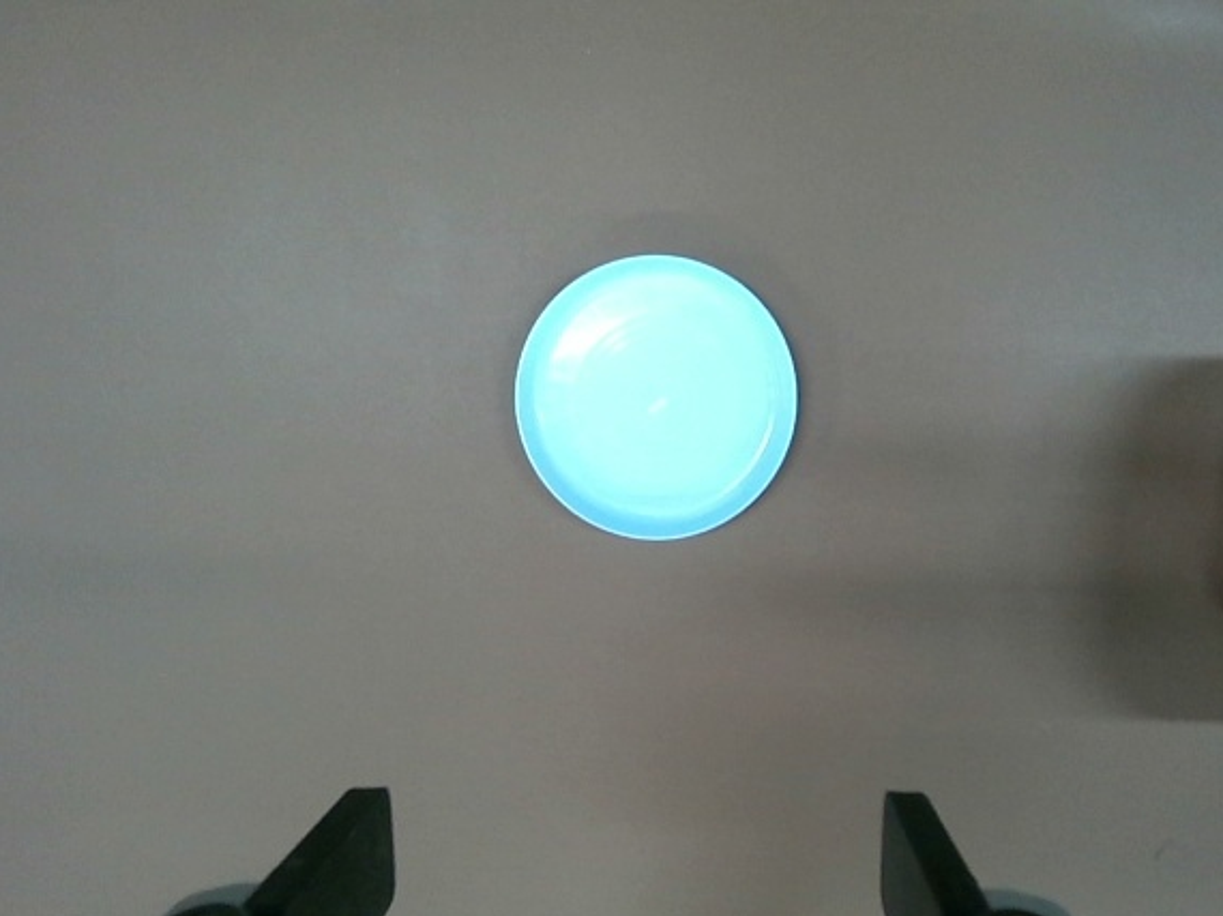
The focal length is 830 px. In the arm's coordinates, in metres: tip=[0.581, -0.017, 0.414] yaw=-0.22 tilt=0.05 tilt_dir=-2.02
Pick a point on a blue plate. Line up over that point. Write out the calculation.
Blue plate: pixel (657, 395)
Spot straight below the gripper: (681, 533)
Error right in the picture ≈ -0.013 m
Error up in the picture ≈ 0.092 m
Picture right, in the arm's axes = (cos(yaw), sin(yaw)) = (cos(-0.22), sin(-0.22)) = (0.976, -0.218)
Picture up, in the arm's axes = (-sin(yaw), cos(yaw)) = (0.218, 0.976)
Move = error right × picture right + error up × picture up = -0.013 × (0.976, -0.218) + 0.092 × (0.218, 0.976) = (0.007, 0.093) m
Goal = tip + move = (0.581, -0.017) + (0.007, 0.093) = (0.588, 0.076) m
Distance to move = √(0.007² + 0.093²) = 0.093 m
Lined up before moving (within 0.02 m)? 0.093 ≥ 0.02, so no
